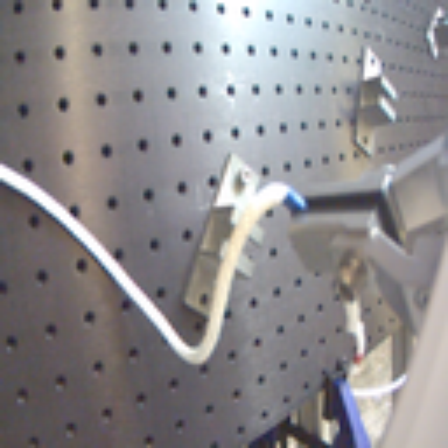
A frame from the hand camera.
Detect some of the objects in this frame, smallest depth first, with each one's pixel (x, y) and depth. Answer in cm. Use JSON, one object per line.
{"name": "metal clip bracket", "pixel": [239, 183], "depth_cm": 27.0}
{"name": "blue plastic object", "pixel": [341, 404], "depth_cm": 31.9}
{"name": "metal clip bracket", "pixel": [379, 96], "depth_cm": 35.2}

